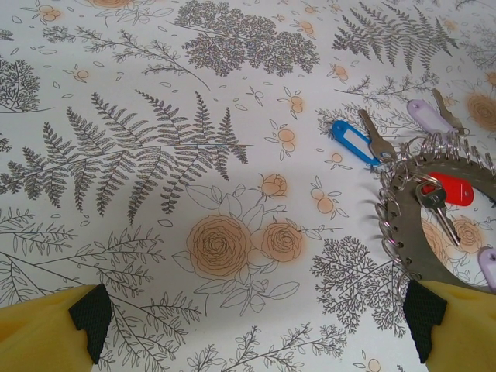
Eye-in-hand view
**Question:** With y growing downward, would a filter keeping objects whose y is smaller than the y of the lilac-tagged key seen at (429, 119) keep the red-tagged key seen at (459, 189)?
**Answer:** No.

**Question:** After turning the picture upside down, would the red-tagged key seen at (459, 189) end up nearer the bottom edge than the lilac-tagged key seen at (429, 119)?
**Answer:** No.

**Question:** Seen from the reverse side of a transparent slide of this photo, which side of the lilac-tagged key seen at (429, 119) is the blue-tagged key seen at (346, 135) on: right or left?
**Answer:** Right.

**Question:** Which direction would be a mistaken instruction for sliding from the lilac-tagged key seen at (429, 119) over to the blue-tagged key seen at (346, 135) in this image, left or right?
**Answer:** Right.

